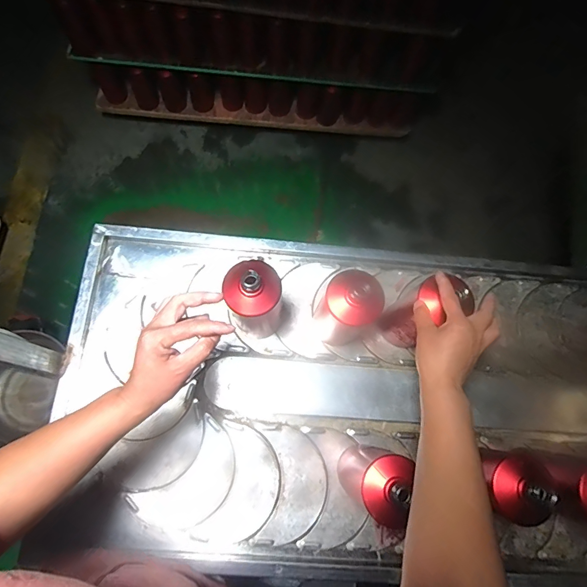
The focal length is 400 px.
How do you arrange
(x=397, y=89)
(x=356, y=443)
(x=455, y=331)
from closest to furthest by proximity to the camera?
(x=455, y=331) < (x=356, y=443) < (x=397, y=89)

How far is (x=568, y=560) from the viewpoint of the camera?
24.33 inches

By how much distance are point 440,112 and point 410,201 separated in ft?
1.078

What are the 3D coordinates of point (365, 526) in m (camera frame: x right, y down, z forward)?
(0.111, 0.360, 0.616)

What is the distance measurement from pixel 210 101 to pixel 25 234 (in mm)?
793

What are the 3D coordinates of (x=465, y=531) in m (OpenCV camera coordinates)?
(0.144, 0.199, 0.333)

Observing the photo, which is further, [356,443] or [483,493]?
[356,443]

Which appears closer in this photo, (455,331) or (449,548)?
(449,548)

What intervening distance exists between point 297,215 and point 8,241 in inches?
39.44

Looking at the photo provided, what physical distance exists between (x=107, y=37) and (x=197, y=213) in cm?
60.4

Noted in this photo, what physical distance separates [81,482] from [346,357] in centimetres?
45.8

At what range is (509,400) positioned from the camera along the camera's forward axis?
2.204 feet

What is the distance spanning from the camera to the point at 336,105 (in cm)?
142.4

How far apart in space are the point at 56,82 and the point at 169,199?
504 mm

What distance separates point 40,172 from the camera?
1.411m

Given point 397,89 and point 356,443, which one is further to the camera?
point 397,89

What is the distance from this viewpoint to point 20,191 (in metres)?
1.384

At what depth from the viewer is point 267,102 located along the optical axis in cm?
144.8

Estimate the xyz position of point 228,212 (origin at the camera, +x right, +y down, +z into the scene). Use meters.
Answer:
(-0.254, -0.318, 1.561)

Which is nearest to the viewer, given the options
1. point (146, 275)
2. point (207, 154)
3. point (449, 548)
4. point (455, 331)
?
point (449, 548)

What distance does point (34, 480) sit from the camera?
1.211 ft

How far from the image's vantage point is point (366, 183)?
1.585 m

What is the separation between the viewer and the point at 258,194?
1571mm
